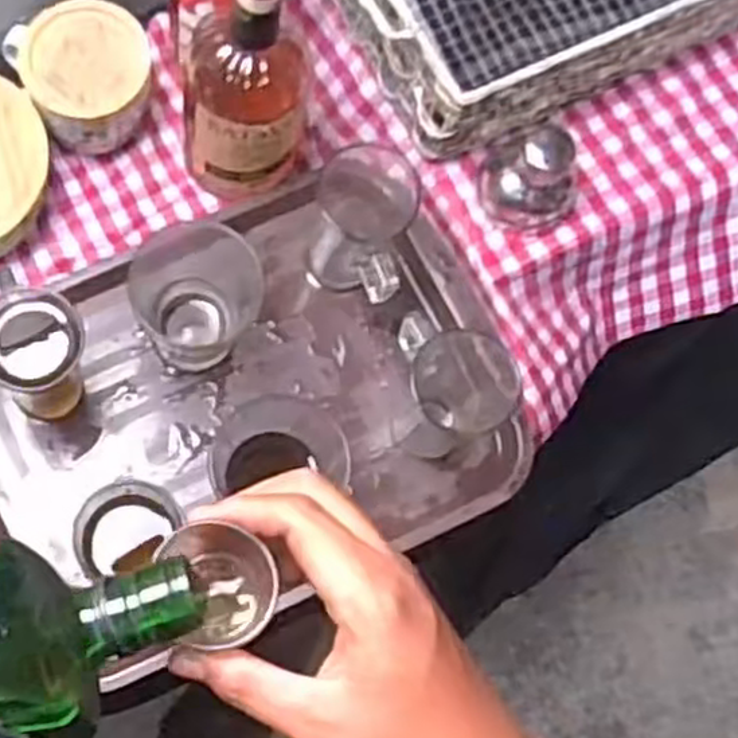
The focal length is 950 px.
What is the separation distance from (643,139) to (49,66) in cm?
46.0

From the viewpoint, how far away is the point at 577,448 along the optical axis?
1.465m

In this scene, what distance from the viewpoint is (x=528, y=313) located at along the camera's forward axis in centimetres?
78.6

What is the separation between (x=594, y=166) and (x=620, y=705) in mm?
917

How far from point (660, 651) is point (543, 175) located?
0.957 metres

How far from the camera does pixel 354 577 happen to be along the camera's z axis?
0.336 meters

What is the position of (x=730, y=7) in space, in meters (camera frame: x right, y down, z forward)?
(0.260, -0.267, 0.811)

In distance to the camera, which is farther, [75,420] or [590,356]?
[590,356]

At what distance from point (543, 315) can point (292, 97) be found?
0.864ft

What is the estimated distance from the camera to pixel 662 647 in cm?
145.7

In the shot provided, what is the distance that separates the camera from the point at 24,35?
715 mm

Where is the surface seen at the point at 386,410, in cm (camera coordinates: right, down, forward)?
(1.0, 3.5, 76.7)

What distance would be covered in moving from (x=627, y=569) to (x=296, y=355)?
2.896 feet

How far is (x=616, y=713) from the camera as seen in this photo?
142.0cm

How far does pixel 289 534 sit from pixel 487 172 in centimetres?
49.0

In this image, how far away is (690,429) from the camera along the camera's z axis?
151.6cm

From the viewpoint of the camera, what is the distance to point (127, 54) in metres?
0.726

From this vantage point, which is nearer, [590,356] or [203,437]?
[203,437]

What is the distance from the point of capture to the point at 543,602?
1.443 m

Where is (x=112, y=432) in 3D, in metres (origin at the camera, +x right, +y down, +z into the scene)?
(-0.199, 0.049, 0.714)
